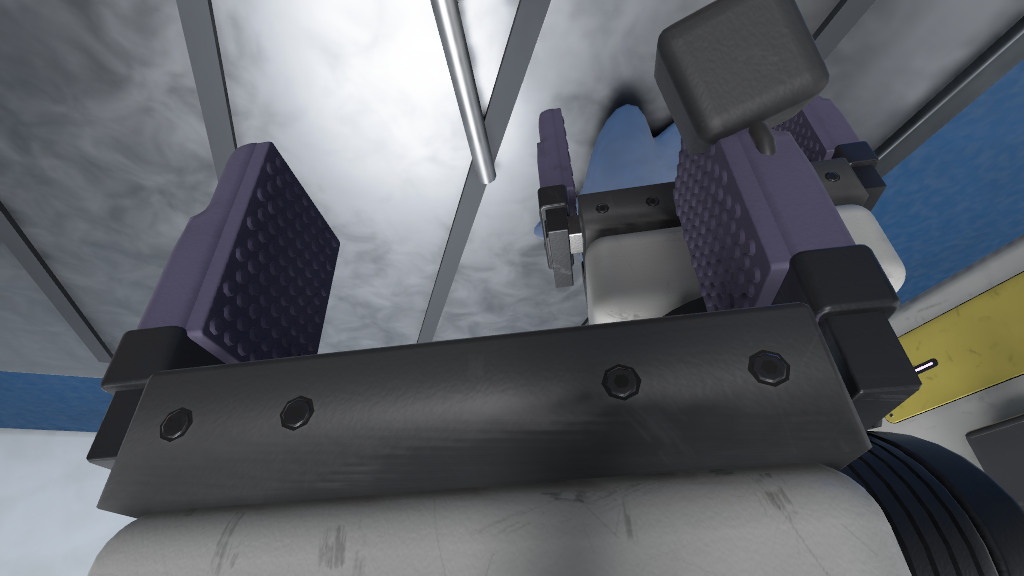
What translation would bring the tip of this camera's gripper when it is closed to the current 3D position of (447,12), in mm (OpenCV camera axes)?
(-47, -196, 286)

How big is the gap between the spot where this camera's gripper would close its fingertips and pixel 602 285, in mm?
58

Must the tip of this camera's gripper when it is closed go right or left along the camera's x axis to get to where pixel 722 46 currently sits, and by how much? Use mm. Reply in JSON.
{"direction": "right", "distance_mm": 44}

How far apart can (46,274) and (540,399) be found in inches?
35.35

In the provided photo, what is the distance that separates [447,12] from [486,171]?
0.175 metres

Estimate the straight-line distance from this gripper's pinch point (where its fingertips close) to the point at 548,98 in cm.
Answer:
41.5

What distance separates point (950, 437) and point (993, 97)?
172.4cm

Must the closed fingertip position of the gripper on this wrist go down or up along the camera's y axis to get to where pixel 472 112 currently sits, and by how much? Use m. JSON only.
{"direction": "up", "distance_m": 0.142}

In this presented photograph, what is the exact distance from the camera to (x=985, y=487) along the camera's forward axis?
0.121 m

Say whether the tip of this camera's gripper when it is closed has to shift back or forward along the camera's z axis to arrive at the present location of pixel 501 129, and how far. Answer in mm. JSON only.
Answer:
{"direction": "forward", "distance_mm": 399}

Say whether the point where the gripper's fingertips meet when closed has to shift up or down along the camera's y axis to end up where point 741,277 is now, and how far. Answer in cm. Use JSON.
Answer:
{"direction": "down", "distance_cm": 2.8}

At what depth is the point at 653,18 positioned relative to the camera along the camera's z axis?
1.463 feet

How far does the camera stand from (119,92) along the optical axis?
0.482 meters

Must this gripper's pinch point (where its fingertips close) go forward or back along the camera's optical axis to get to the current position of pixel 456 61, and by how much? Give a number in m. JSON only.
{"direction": "forward", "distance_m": 0.321}

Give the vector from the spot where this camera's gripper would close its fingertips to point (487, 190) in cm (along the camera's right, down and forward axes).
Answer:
(-2.4, -8.8, 48.1)

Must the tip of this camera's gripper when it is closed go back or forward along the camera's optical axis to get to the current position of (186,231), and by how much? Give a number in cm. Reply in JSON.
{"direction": "back", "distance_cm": 2.5}

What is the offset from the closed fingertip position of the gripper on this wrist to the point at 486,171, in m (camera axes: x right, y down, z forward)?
(-0.022, -0.099, 0.429)

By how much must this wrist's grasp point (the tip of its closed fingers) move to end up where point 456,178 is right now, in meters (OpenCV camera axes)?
(-0.059, -0.099, 0.463)

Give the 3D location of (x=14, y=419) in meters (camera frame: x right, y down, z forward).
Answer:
(-3.222, 0.852, 3.268)

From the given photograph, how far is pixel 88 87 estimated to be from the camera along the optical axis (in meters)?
0.476
